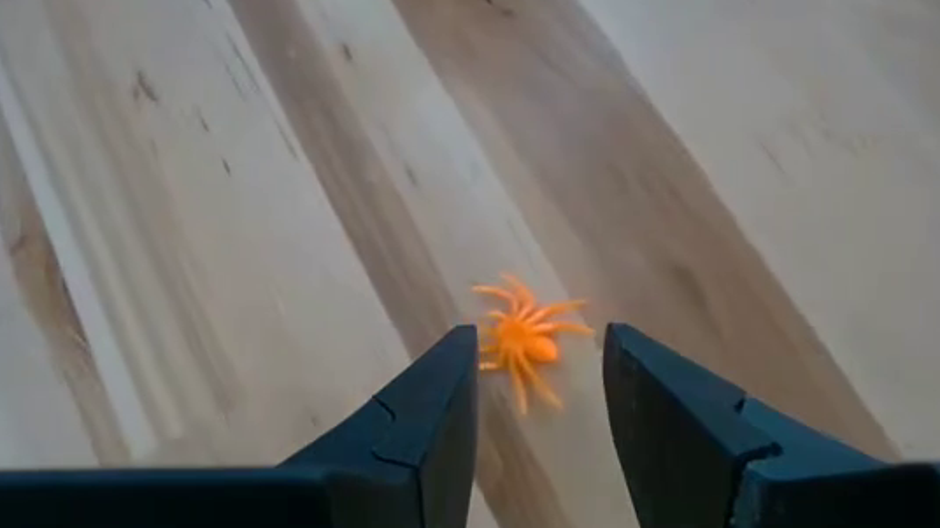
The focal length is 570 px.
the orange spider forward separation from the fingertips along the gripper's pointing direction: 31 millimetres
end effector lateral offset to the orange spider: left by 4 millimetres
